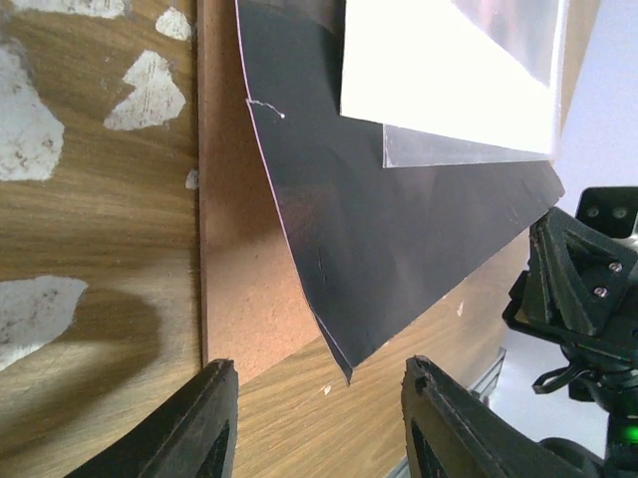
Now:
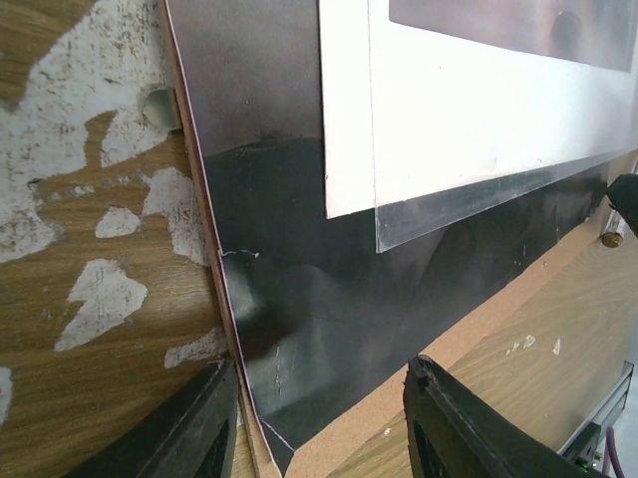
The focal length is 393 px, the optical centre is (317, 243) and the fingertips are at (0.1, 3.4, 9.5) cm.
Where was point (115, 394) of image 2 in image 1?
[142, 195]
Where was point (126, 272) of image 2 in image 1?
[172, 76]
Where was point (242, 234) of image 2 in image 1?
[269, 88]
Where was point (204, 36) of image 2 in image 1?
out of view
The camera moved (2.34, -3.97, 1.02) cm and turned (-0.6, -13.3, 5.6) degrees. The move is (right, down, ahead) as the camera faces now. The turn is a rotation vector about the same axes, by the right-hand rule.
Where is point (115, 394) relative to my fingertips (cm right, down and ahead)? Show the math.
In image 1: (142, 195)
Lens distortion: small
Corrected for the turn = (142, 195) rotated by (0.6, 13.3, -5.6) degrees = (239, 206)
Parallax in y = 206 - 394 = -188 px
Pixels from centre = 206 - 243 = -37 px
Depth = (focal length · move down - pixels from centre · move ahead) / parallax = (393 · (-3.97) - (-37) · 1.02) / (-188) = (-1560.21 - (-37.74)) / (-188) = -1522.47 / (-188) = 8.1 cm
Right of the camera = (x - centre x) · depth / focal length = (115 - 317) · 8.1 / 393 = -4.2 cm
Down from the camera = (y - centre y) · depth / focal length = (394 - 243) · 8.1 / 393 = 3.1 cm
Offset = (right, down, depth) - fingertips = (-4.2, 3.1, 8.1) - (0.1, 3.4, 9.5) = (-4.3, -0.3, -1.4) cm
Between the fingers? maybe
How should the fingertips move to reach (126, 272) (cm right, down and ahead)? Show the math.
In image 1: (172, 76)
Lens distortion: small
Corrected for the turn = (172, 76) rotated by (0.6, 13.3, -5.6) degrees = (254, 91)
Parallax in y = 91 - 272 = -181 px
Pixels from centre = 91 - 243 = -152 px
Depth = (focal length · move down - pixels from centre · move ahead) / parallax = (393 · (-3.97) - (-152) · 1.02) / (-181) = (-1560.21 - (-155.04)) / (-181) = -1405.17 / (-181) = 7.8 cm
Right of the camera = (x - centre x) · depth / focal length = (126 - 317) · 7.8 / 393 = -3.8 cm
Down from the camera = (y - centre y) · depth / focal length = (272 - 243) · 7.8 / 393 = 0.6 cm
Offset = (right, down, depth) - fingertips = (-3.8, 0.6, 7.8) - (0.1, 3.4, 9.5) = (-3.9, -2.8, -1.7) cm
Between the fingers? no
